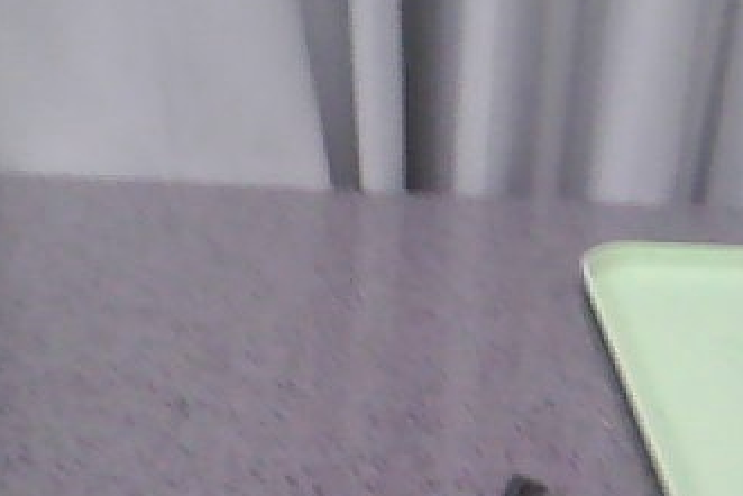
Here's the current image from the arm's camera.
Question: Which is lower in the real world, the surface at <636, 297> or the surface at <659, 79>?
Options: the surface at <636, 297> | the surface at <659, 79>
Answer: the surface at <636, 297>

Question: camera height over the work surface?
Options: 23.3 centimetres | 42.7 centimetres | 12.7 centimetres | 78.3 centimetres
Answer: 23.3 centimetres

